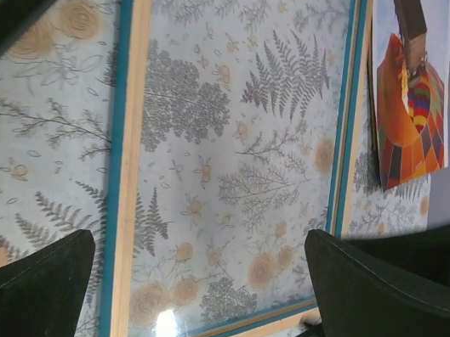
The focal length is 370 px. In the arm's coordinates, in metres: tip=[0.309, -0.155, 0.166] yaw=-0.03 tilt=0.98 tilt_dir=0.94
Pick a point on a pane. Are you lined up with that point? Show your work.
Pane: pixel (248, 36)
Going straight down, the gripper lands at: (67, 192)
Gap right in the picture ~ 0.183 m
Gap up in the picture ~ 0.142 m
Picture right, in the arm's axes = (cos(yaw), sin(yaw)) = (cos(-0.03), sin(-0.03)) = (1.000, -0.030)
Picture up, in the arm's axes = (-sin(yaw), cos(yaw)) = (0.030, 1.000)
Move = gap right * picture right + gap up * picture up = 0.183 * (1.000, -0.030) + 0.142 * (0.030, 1.000) = (0.187, 0.137) m
Goal = tip + move = (0.309, -0.155) + (0.187, 0.137) = (0.496, -0.018) m
Length of the move = sqrt(0.187**2 + 0.137**2) = 0.232 m
Lined up (within 0.02 m)? 0.232 >= 0.02, so no
